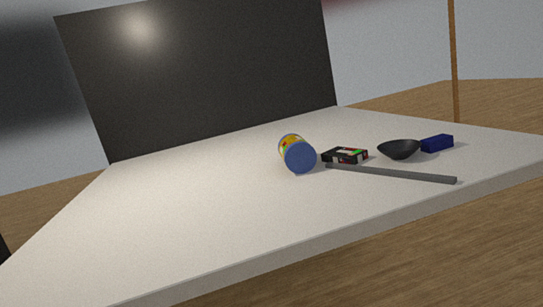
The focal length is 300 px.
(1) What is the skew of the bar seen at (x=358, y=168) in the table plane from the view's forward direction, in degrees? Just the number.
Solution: 38
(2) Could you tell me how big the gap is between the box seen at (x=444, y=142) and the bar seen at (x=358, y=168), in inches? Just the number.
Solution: 4.4
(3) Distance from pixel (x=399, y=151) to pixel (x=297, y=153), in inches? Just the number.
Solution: 8.5
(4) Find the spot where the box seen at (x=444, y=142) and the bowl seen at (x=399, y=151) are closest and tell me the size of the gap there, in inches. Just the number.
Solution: 0.3
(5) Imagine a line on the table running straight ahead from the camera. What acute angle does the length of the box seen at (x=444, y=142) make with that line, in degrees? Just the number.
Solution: 79
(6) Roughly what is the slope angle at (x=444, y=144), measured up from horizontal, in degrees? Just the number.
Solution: 90
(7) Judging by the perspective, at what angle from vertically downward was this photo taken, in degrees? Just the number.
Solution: 75
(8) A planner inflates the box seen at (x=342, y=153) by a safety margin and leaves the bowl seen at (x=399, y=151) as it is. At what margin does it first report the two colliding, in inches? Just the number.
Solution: 0.9
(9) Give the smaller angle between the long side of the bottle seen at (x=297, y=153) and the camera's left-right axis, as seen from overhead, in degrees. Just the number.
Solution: 83
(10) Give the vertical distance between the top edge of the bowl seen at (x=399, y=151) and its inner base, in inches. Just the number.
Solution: 0.8
